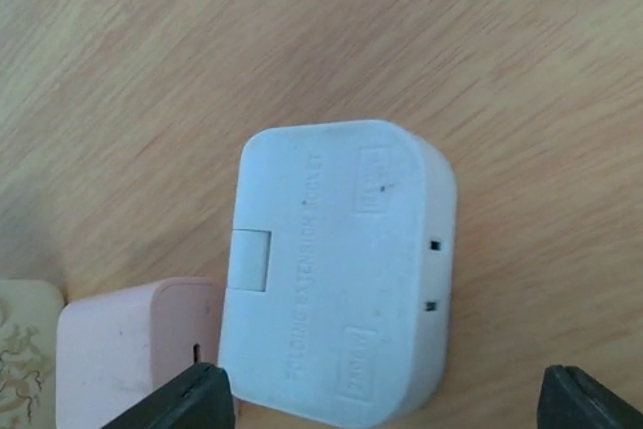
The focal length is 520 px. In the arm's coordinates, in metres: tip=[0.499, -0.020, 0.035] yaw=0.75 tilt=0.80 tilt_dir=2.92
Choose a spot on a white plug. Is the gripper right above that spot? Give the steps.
White plug: at (341, 269)
Spot straight below the gripper: (401, 389)
Gap right in the picture ≈ -0.014 m
Gap up in the picture ≈ 0.024 m
Picture right, in the arm's axes = (cos(yaw), sin(yaw)) = (cos(0.75), sin(0.75)) = (0.732, 0.682)
Picture up, in the arm's axes = (-sin(yaw), cos(yaw)) = (-0.682, 0.732)
Move = gap right * picture right + gap up * picture up = -0.014 * (0.732, 0.682) + 0.024 * (-0.682, 0.732) = (-0.027, 0.008) m
New position = tip + move = (0.499, -0.020) + (-0.027, 0.008) = (0.472, -0.012) m
Length of the move = sqrt((-0.027)^2 + 0.008^2) = 0.028 m
Lined up (within 0.02 m)? 0.028 >= 0.02, so no
